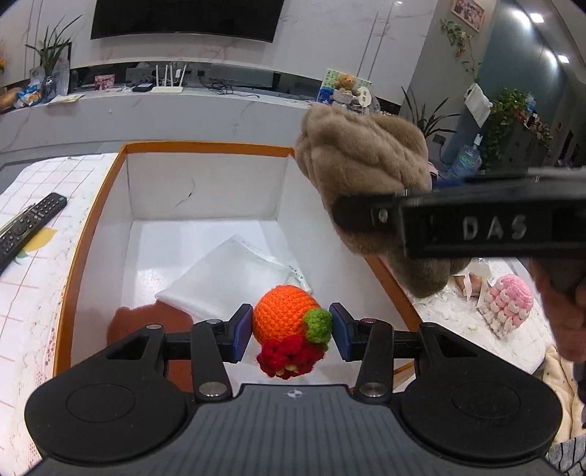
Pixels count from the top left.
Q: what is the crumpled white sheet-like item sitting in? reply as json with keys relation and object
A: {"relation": "in", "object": "white bin"}
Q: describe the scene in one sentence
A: A white bin with a wood-coloured rim sits on a white tiled surface, with a fuzzy beige item above its right side, a round orange toy in front, and plants and a dark screen in the background.
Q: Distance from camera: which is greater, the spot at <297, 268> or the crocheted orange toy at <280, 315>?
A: the spot at <297, 268>
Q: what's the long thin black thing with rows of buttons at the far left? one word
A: Remote
